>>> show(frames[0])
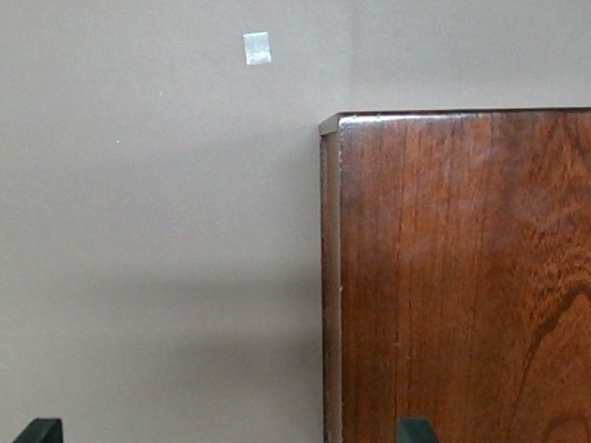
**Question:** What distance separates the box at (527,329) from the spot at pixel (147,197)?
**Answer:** Straight line: 367 millimetres.

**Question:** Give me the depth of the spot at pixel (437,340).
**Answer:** Close to 377 millimetres.

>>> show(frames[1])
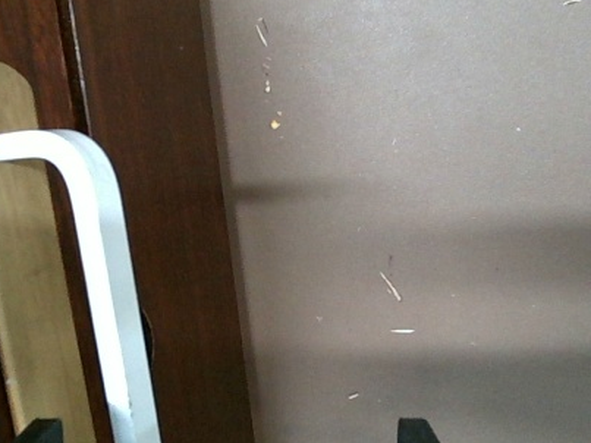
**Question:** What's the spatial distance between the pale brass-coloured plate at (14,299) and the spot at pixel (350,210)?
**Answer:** Around 170 millimetres.

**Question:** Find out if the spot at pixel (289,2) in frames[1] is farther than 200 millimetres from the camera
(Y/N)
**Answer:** Y

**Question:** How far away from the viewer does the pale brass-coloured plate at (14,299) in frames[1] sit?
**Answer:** I'd estimate 155 millimetres.

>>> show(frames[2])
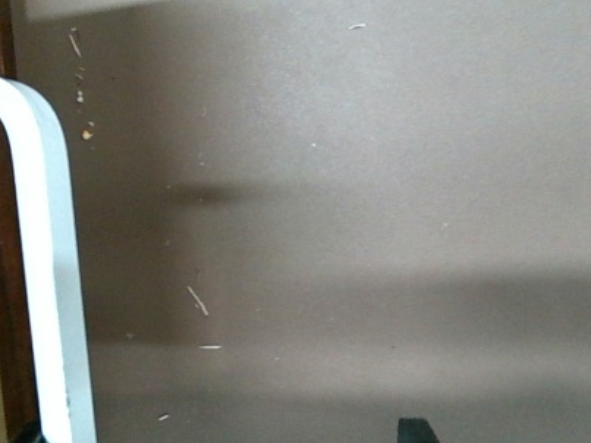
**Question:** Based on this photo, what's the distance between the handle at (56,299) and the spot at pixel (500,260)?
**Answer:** Best guess: 189 millimetres.

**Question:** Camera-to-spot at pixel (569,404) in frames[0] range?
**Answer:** About 386 millimetres.

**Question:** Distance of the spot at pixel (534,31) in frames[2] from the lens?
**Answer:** 238 millimetres, roughly.

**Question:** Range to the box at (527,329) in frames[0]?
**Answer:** I'd say 378 millimetres.

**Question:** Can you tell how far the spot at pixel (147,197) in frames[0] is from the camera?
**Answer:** That's 566 millimetres.

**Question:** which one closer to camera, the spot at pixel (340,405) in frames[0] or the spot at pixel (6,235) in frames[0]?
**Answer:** The spot at pixel (340,405) in frames[0] is closer.

